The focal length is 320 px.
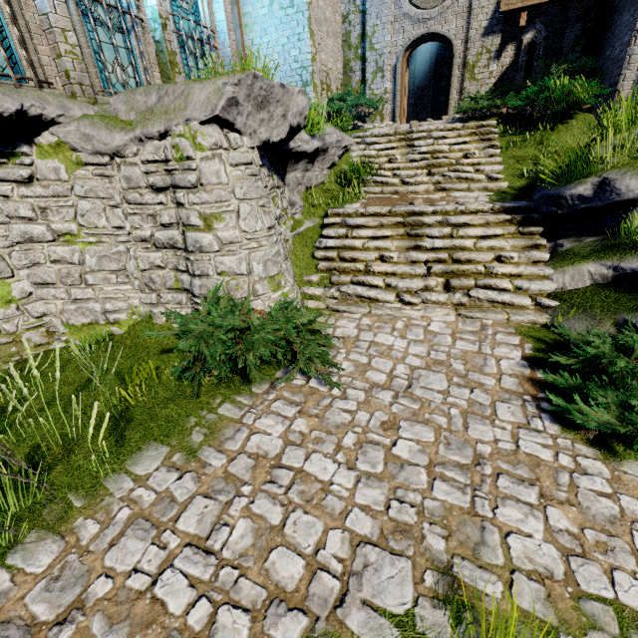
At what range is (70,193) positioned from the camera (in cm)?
555

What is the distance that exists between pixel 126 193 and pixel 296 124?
3.47 meters

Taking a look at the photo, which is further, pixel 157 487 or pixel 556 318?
pixel 556 318

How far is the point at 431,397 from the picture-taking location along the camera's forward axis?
177 inches

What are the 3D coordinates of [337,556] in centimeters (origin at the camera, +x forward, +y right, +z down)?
(276, 16, 206)

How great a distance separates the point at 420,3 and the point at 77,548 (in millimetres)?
17320

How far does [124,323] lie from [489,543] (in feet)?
21.7

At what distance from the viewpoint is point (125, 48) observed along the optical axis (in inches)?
336

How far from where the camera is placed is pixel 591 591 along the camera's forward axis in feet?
8.34

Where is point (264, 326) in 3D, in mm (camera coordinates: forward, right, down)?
(4613, -786, 108)

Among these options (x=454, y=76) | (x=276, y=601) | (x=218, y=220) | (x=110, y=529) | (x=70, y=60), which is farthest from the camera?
(x=454, y=76)

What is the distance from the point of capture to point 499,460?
362 cm

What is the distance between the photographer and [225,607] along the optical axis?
2439 millimetres

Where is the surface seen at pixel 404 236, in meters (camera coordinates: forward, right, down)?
(7.36, 1.97, -1.90)

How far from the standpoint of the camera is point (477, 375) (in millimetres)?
4883

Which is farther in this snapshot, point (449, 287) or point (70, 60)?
point (70, 60)

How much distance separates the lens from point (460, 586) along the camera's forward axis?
2568 mm

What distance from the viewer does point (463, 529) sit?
2951 mm

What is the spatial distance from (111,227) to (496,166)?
9.44 meters

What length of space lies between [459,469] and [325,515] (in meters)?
1.57

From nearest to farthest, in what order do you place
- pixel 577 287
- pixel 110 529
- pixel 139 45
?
1. pixel 110 529
2. pixel 577 287
3. pixel 139 45

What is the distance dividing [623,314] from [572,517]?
3.42 m
